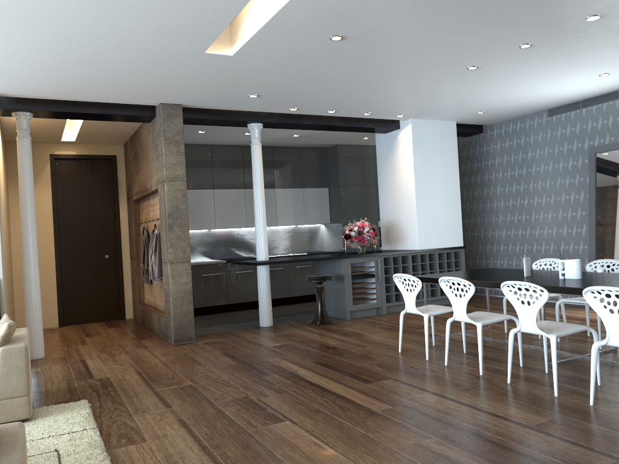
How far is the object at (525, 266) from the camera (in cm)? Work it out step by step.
Edge pixels: (525, 253), (528, 276)
Actual span: about 23.6 cm
Span in pixels = sqrt((528 - 525)^2 + (276 - 253)^2) = 23 px
Focal length: about 540 px
Depth = focal length * actual span / span in pixels = 540 * 23.6 / 23 = 554.1 cm
